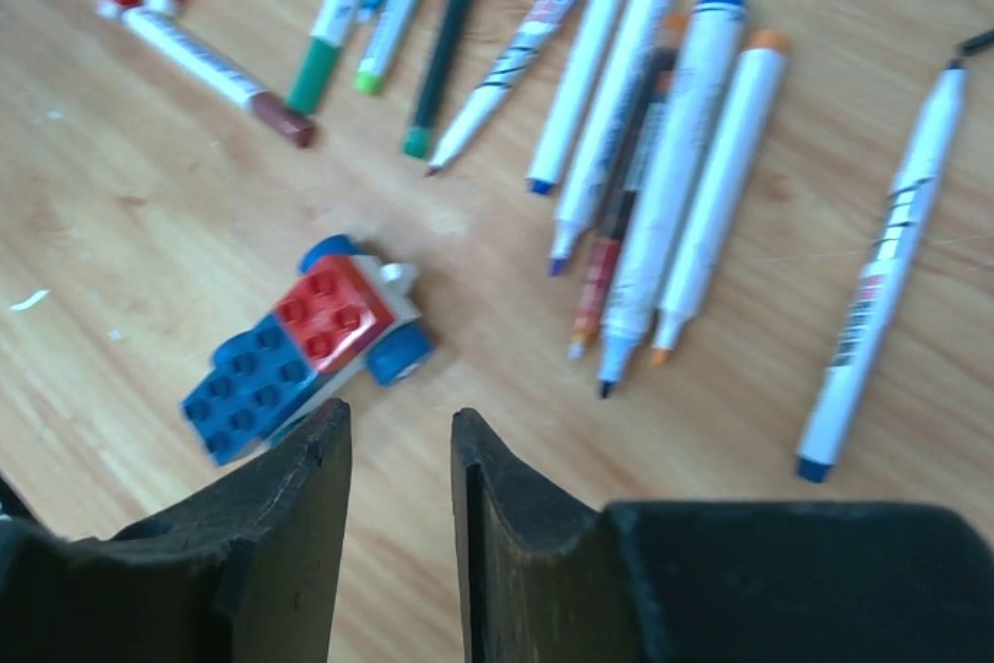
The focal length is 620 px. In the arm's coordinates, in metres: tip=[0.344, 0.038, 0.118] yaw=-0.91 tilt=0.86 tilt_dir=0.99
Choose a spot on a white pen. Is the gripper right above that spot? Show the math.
White pen: pixel (918, 180)
Spot straight below the gripper: (507, 369)
Error right in the image ≈ 0.130 m
Error up in the image ≈ 0.063 m
Image right, in the arm's axes = (cos(yaw), sin(yaw)) = (cos(-0.91), sin(-0.91)) = (0.614, -0.790)
Image up, in the arm's axes = (-sin(yaw), cos(yaw)) = (0.790, 0.614)
Move = error right × image right + error up × image up = 0.130 × (0.614, -0.790) + 0.063 × (0.790, 0.614) = (0.130, -0.064) m
Target = tip + move = (0.344, 0.038) + (0.130, -0.064) = (0.474, -0.026) m
Distance to move = √(0.130² + (-0.064)²) = 0.145 m
Lined up (within 0.02 m)? 0.145 ≥ 0.02, so no
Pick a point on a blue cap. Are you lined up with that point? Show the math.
Blue cap: pixel (810, 469)
Spot straight below the gripper: (507, 369)
Error right in the image ≈ 0.105 m
Error up in the image ≈ -0.028 m
Image right, in the arm's axes = (cos(yaw), sin(yaw)) = (cos(-0.91), sin(-0.91)) = (0.614, -0.790)
Image up, in the arm's axes = (-sin(yaw), cos(yaw)) = (0.790, 0.614)
Move = error right × image right + error up × image up = 0.105 × (0.614, -0.790) + (-0.028) × (0.790, 0.614) = (0.042, -0.100) m
Target = tip + move = (0.344, 0.038) + (0.042, -0.100) = (0.386, -0.062) m
Distance to move = √(0.042² + (-0.100)²) = 0.108 m
Lined up (within 0.02 m)? 0.108 ≥ 0.02, so no
